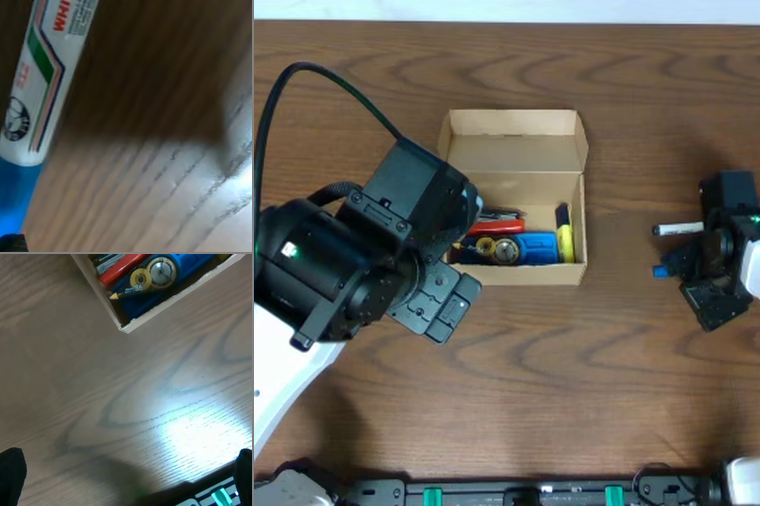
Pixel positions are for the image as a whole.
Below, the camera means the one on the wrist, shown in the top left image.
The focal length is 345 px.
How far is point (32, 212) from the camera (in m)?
0.129
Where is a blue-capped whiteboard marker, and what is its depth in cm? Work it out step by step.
Position in the image: (44, 80)
Edges: (13, 83), (64, 100)
Size in pixels = sqrt((64 - 13)^2 + (100 - 83)^2) = 54 px
Actual size: about 1.5 cm
Depth = focal length * actual size / size in pixels = 345 * 1.5 / 54 = 9.6 cm
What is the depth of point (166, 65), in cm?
10.3
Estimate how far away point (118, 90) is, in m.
0.107
